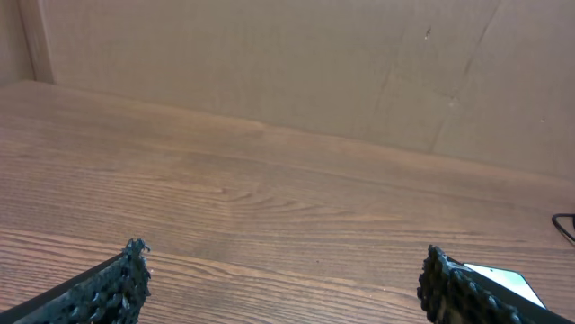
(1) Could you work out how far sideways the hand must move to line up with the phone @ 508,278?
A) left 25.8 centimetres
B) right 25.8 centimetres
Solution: B
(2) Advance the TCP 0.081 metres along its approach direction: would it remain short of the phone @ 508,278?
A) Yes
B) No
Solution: A
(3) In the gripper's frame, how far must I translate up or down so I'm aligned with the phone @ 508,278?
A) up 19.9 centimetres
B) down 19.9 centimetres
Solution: B
